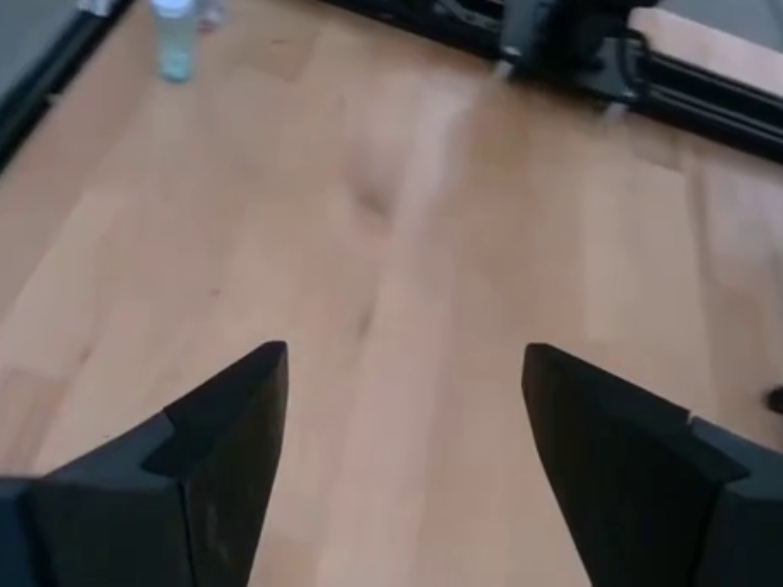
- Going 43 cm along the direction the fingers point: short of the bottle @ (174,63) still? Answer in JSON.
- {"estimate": false}
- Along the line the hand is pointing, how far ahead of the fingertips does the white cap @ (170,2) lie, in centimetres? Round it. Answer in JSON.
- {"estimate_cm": 29}
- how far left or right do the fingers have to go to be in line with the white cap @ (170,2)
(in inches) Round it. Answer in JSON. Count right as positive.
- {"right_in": -5}
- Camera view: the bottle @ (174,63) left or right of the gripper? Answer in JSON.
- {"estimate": "left"}
